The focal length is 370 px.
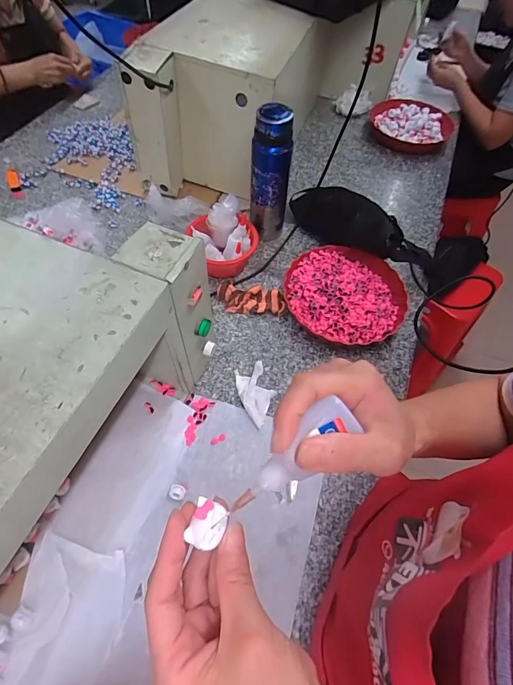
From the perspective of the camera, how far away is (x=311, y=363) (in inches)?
27.61

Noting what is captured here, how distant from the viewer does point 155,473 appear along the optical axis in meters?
0.580

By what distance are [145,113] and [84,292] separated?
0.532 metres

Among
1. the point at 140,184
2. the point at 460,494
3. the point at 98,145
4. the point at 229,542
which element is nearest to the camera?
the point at 229,542

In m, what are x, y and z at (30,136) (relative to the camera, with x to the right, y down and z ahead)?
(-0.649, -0.592, 1.039)

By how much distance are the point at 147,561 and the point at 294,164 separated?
39.11 inches

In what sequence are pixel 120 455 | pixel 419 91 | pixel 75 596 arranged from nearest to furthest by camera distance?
pixel 75 596 → pixel 120 455 → pixel 419 91

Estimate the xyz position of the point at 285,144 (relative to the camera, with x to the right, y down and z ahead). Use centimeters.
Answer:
(5.4, -37.1, 67.9)

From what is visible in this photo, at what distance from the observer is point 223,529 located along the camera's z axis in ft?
0.698

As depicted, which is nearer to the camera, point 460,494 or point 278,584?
point 460,494

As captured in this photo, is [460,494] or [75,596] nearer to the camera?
[460,494]

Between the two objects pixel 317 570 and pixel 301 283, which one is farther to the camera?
pixel 301 283

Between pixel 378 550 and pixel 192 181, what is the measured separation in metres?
0.891

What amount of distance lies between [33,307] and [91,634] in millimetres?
414

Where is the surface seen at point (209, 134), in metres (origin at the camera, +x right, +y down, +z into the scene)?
(-0.105, -0.471, 0.819)

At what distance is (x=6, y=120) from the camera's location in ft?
4.206

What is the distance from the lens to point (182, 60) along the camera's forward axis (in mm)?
707

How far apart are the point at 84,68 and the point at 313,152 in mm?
816

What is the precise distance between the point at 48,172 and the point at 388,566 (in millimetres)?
1124

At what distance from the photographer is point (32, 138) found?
103.5 cm

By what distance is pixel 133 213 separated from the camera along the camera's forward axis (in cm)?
89.7

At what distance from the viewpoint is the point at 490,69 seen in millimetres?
1198

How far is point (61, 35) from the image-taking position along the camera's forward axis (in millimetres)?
1200
